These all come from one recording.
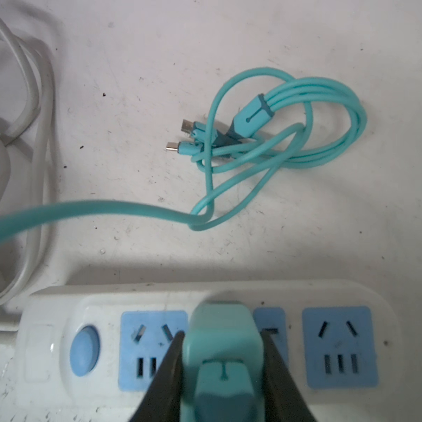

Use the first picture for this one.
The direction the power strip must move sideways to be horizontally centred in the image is left.
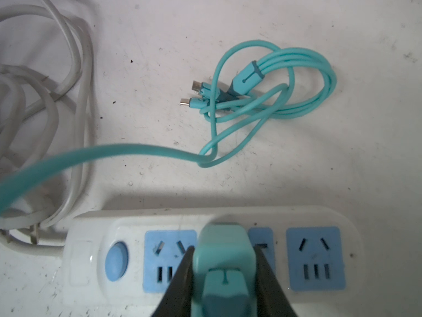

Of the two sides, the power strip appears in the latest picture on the right.
